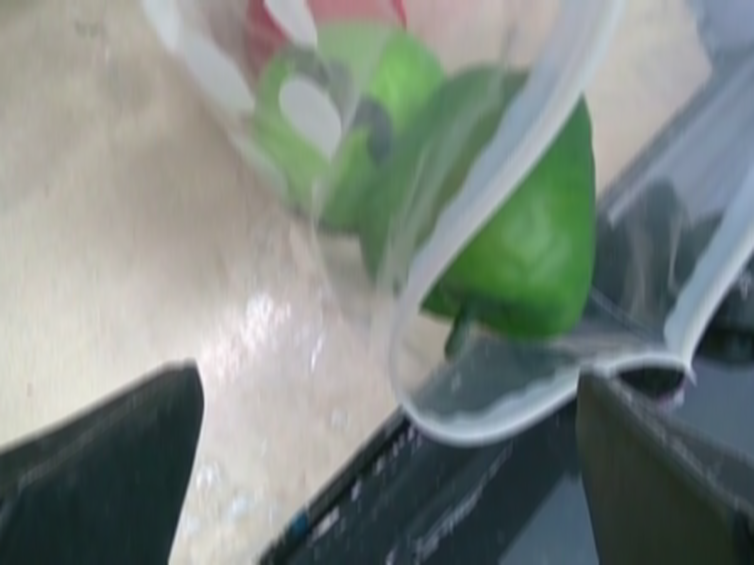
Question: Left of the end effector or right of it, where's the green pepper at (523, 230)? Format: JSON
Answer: {"value": "right"}

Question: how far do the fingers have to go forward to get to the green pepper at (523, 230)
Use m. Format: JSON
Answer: {"value_m": 0.061}

